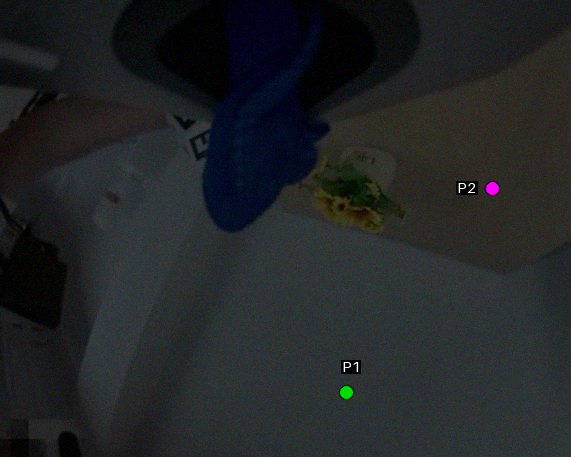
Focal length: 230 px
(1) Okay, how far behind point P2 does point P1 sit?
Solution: 14.0 inches
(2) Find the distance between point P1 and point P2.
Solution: 32.1 inches
